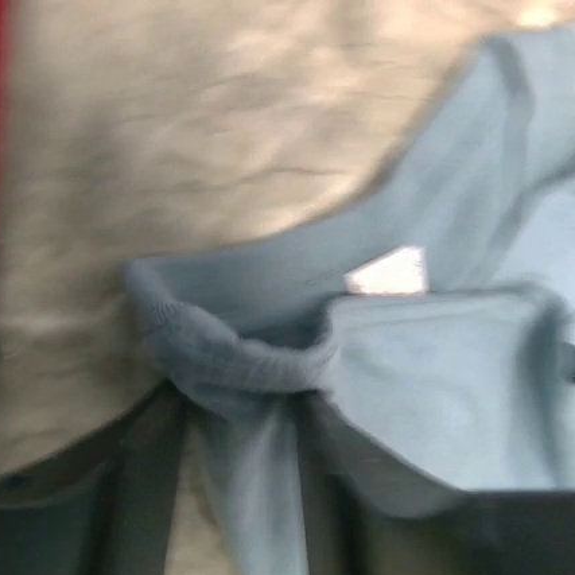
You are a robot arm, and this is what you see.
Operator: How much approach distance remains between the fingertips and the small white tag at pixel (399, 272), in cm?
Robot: ~4.4 cm.
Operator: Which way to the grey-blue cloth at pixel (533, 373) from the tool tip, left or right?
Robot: Right.
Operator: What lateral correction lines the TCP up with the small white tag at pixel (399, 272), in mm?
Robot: 51 mm right.
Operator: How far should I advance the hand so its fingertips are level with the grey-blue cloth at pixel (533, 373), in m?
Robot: ~0.041 m.
